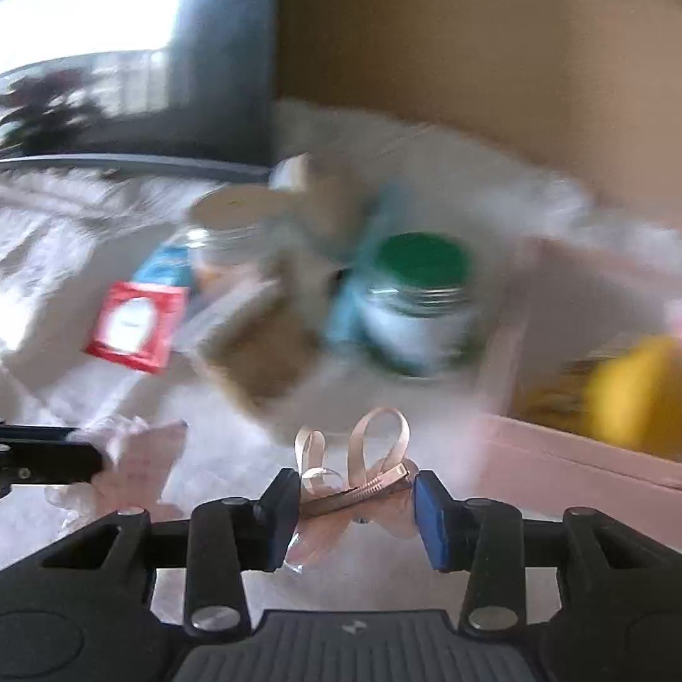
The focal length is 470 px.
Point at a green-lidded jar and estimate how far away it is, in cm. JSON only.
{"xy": [416, 311], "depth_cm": 27.1}
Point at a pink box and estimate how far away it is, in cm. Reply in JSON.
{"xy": [574, 300], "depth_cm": 34.1}
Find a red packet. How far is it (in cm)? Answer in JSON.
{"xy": [139, 317], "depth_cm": 33.3}
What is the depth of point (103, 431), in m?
0.182
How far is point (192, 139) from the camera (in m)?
0.365
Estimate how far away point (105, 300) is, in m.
0.371
